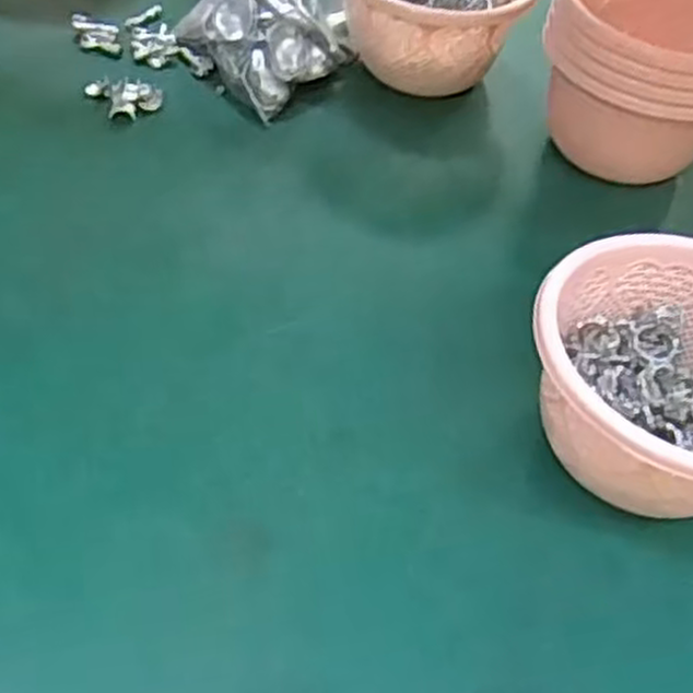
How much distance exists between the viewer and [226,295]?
52.1 centimetres

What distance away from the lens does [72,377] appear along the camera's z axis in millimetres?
466

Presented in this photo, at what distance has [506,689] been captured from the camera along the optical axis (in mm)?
388

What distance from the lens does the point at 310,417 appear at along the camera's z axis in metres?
0.467

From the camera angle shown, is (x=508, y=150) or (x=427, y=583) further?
(x=508, y=150)

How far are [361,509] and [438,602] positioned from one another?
59 millimetres

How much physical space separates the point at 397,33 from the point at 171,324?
28.3cm

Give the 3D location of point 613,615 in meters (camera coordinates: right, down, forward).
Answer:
(0.126, 0.128, 0.405)

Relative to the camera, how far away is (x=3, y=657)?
0.364m

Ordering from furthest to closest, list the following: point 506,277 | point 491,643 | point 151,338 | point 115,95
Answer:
1. point 115,95
2. point 506,277
3. point 151,338
4. point 491,643

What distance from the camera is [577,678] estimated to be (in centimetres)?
39.2

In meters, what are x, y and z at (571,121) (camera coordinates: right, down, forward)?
(0.159, -0.160, 0.607)

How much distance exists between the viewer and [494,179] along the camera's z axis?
0.620 m

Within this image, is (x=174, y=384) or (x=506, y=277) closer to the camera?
(x=174, y=384)

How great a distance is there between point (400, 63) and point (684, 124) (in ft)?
0.683

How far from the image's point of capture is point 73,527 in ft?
1.334

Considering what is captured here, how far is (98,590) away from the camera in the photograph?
39.0cm

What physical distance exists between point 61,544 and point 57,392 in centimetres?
9.3

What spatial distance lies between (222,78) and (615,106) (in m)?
0.294

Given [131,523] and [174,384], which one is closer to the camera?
[131,523]

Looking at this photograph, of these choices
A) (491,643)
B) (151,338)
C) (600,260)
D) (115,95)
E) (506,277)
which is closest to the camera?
(491,643)

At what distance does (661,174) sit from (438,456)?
292 millimetres

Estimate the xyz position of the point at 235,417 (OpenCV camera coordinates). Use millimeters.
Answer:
(-61, 39, 462)
